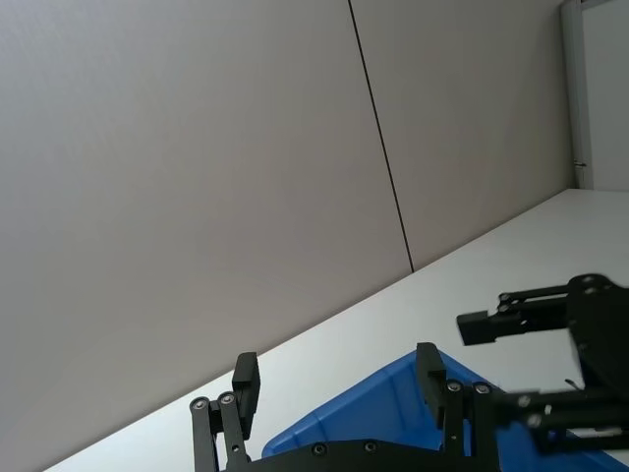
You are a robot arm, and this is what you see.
Prompt: What's the distance to the spot at pixel (60, 20) from the camera position?
Response: 404 mm

Prompt: What's the distance to the spot at pixel (140, 217) from the camera position?
Response: 463 mm

Prompt: What's the distance to the spot at pixel (471, 378) from the camera position?
Response: 312 mm

Prompt: What's the distance to the spot at pixel (304, 217) from the camera position?
Response: 559 mm

Prompt: What's the distance to the spot at pixel (269, 70) from the camera position?
Response: 506 mm

Prompt: What's the distance to the spot at pixel (598, 264) from the camera position?
Response: 526 mm

Prompt: From where this photo was taken, how far away is the spot at pixel (570, 228)?
Response: 644 mm

Prompt: Kindly provide the distance between the spot at pixel (60, 20) and the spot at pixel (570, 228).
Response: 768 mm

